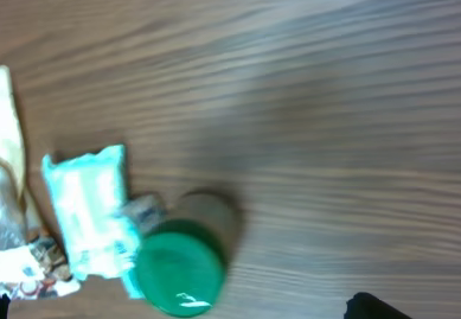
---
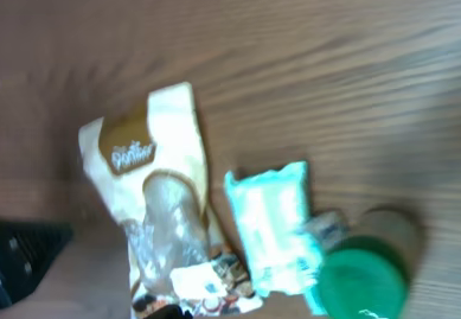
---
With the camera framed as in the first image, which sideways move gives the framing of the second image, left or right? left
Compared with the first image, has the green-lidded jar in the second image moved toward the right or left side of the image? right
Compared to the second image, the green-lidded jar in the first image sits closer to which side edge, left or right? left
